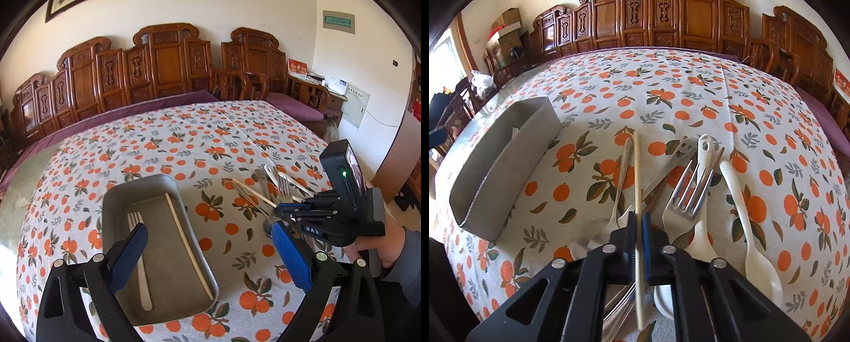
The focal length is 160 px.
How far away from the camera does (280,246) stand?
9.5 cm

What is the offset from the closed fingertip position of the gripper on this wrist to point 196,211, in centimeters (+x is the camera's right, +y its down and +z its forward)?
(-2.3, 2.0, 13.9)

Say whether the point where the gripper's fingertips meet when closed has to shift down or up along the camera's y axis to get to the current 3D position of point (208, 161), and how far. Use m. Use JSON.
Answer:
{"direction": "up", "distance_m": 0.075}

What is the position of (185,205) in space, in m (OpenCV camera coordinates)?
(-0.044, 0.046, 0.278)

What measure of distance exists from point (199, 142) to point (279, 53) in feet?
5.075

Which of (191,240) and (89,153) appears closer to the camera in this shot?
(191,240)

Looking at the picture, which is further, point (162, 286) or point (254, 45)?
point (254, 45)

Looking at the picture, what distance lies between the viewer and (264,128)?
19.71 inches

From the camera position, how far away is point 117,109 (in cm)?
97.3

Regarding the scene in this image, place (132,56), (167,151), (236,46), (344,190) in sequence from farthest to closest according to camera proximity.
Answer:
(236,46) > (132,56) > (167,151) > (344,190)

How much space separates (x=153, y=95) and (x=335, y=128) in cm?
185.9

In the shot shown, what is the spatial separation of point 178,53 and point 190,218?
1276mm

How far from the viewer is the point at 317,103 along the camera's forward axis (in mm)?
1071

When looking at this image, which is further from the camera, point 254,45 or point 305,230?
point 254,45

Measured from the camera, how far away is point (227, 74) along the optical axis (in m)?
0.853

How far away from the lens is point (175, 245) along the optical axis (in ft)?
0.728

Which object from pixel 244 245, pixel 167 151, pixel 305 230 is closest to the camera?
pixel 305 230

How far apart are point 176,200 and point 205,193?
55 millimetres

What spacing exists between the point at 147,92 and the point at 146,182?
1110 millimetres

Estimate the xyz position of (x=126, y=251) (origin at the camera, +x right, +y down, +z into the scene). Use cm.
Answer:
(-4.8, 4.1, 7.8)

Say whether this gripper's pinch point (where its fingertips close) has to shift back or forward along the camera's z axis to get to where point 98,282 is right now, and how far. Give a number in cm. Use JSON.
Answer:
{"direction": "back", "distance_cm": 8.3}

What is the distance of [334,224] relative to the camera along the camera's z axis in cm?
13.7

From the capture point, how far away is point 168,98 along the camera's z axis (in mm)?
1046

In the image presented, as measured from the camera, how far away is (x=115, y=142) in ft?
1.415

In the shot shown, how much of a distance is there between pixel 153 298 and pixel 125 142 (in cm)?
42.1

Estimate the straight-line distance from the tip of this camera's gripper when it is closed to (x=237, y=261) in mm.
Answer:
120

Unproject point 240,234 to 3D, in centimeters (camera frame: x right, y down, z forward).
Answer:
(4.8, 8.7, 23.9)
